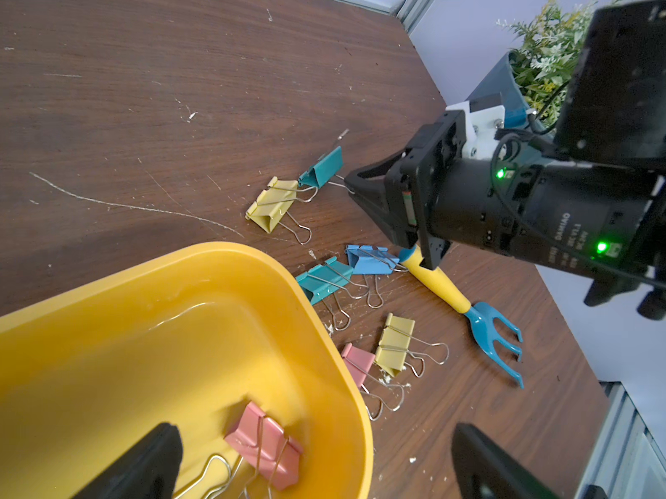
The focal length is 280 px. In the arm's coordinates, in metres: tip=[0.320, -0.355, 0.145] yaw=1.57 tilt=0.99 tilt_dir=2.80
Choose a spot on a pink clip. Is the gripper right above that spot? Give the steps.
Pink clip: pixel (262, 445)
Spot straight below the gripper: (232, 416)
Offset right in the image ~ 0.018 m
Offset up in the image ~ -0.015 m
Image right, in the arm's axes = (cos(yaw), sin(yaw)) = (cos(1.57), sin(1.57)) = (0.001, 1.000)
Image up, in the arm's axes = (-sin(yaw), cos(yaw)) = (-1.000, 0.001)
Move = offset right * image right + offset up * image up = 0.018 * (0.001, 1.000) + (-0.015) * (-1.000, 0.001) = (0.015, 0.018) m
Goal = tip + move = (0.320, -0.355) + (0.015, 0.018) = (0.335, -0.337) m
Length of the move = sqrt(0.015**2 + 0.018**2) = 0.023 m
Lined up (within 0.02 m)? 0.023 >= 0.02, so no
